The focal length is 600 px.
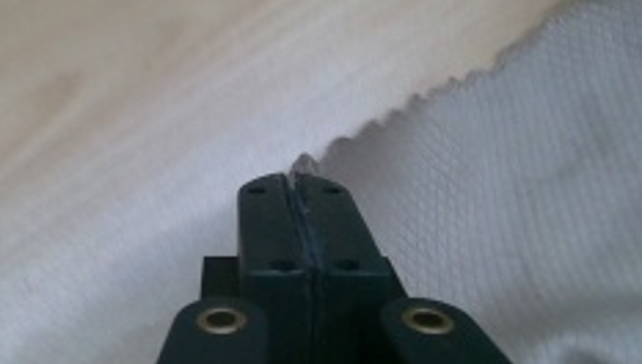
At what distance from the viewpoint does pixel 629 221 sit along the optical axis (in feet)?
0.543

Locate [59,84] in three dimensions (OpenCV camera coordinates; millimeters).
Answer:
(-75, -28, 163)

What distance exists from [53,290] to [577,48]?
16.7cm

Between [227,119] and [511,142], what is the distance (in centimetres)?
8.1

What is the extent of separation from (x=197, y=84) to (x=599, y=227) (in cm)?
11.3

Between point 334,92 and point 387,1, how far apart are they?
0.041 m

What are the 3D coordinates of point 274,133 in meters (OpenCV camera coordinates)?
(-0.014, -0.013, 0.168)

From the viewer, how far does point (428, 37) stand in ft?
0.637

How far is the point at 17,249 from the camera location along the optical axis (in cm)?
13.9

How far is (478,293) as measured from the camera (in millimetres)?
146

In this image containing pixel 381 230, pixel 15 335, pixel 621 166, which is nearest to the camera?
pixel 15 335

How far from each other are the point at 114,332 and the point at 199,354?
7.9 cm

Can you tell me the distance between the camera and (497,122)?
182mm

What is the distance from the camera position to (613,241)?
0.527ft

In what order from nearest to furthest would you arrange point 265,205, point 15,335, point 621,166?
1. point 265,205
2. point 15,335
3. point 621,166

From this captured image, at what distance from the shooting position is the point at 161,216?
0.494 ft

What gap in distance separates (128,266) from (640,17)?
6.66 inches

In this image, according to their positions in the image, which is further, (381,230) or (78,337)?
(381,230)

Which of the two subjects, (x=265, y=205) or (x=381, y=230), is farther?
(x=381, y=230)

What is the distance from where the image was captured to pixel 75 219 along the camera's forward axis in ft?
0.478

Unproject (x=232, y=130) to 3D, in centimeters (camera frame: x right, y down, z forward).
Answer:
(-2.5, -1.4, 16.6)

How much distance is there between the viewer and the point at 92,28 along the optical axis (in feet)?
0.569
